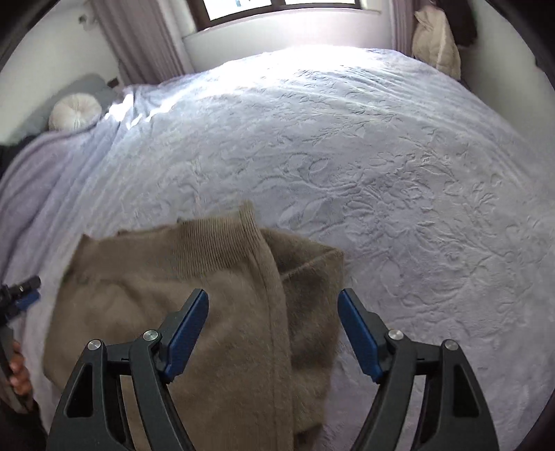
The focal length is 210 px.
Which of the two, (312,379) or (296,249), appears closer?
(312,379)

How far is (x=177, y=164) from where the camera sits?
0.342 m

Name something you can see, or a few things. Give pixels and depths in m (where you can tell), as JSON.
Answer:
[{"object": "window", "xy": [278, 7]}, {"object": "wide bed", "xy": [347, 156], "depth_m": 0.252}]

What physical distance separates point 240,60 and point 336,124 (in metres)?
0.995

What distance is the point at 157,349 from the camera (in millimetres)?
66

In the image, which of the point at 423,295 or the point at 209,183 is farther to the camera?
the point at 209,183

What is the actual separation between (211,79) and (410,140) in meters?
0.878

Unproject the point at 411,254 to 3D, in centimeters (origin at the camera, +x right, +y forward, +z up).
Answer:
(12.9, 16.7, -1.6)

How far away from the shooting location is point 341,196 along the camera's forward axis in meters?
0.223

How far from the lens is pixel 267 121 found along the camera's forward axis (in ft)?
1.154

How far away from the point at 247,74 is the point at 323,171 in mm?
670

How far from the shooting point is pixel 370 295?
0.161m

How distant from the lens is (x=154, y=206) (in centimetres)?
29.4

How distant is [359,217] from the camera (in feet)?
0.668

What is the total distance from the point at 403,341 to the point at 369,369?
0.017 m

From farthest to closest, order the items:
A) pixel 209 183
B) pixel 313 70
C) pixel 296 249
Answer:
pixel 313 70
pixel 209 183
pixel 296 249

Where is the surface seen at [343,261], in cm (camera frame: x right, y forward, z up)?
(6.2, 17.6, -2.1)

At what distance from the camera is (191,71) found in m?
1.221
